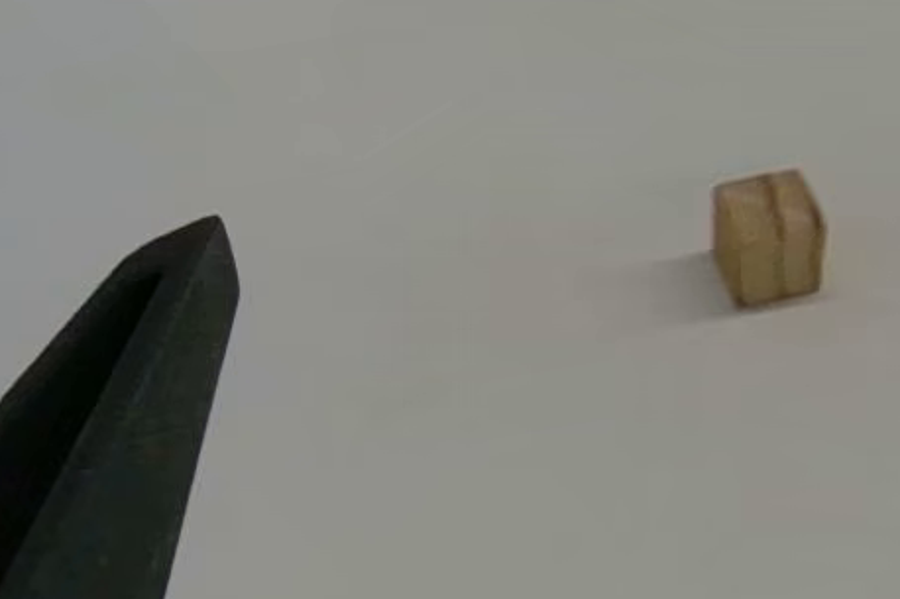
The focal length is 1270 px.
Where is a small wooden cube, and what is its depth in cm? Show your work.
Position in the image: (765, 238)
Edges: (753, 176), (784, 302)
Apparent span = sqrt((784 - 753)^2 + (302 - 176)^2) = 130 px
Physical span ≈ 3.6 cm
Distance from the camera = focal length * physical span / apparent span = 1270 * 3.6 / 130 = 35.2 cm
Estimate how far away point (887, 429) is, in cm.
32.6
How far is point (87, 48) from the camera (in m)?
0.45
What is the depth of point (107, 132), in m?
0.42
